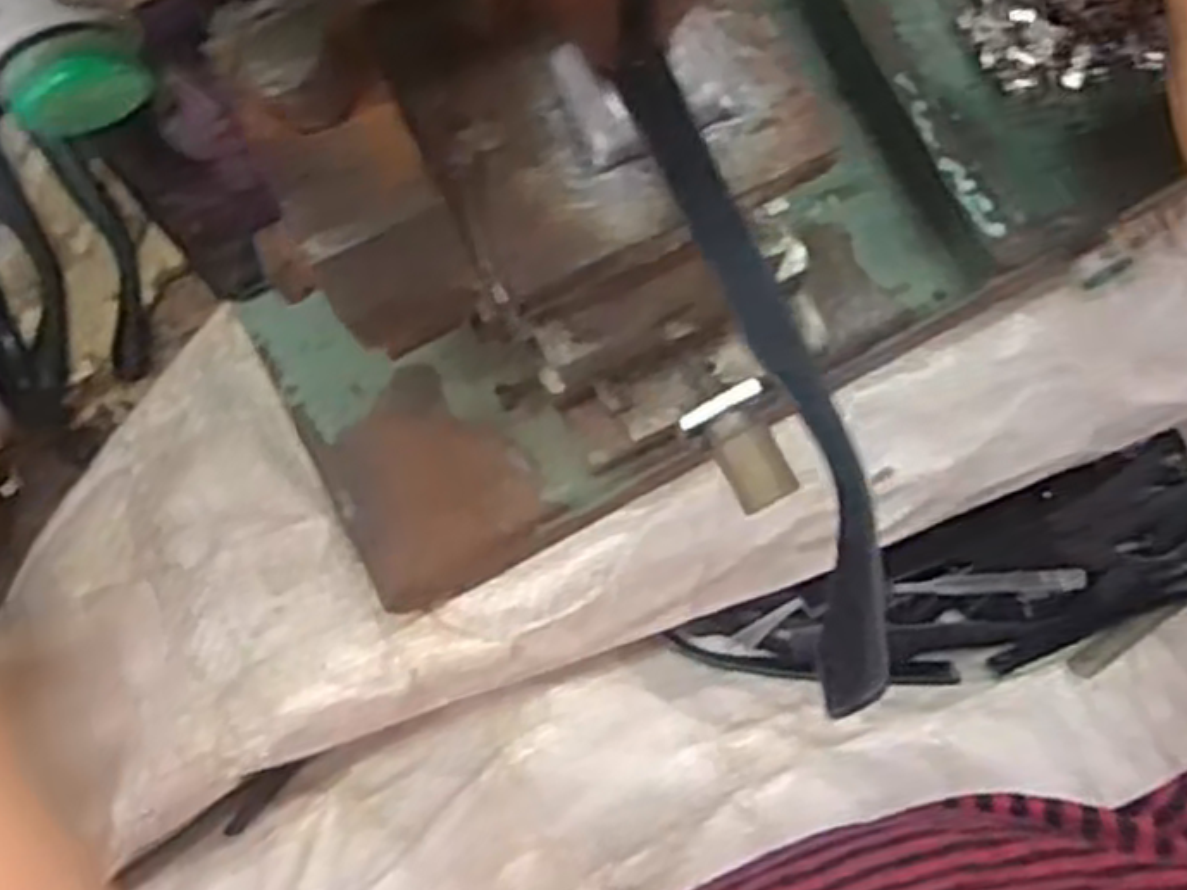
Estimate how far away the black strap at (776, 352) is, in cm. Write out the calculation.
Edges: (662, 54), (874, 705)
True size ≈ 12.9 cm
Size in the image = √((874 − 662)² + (705 − 54)²) = 685 px
Focal length ≈ 1250 px
Depth = focal length × true size / size in the image = 1250 × 12.9 / 685 = 23.5 cm
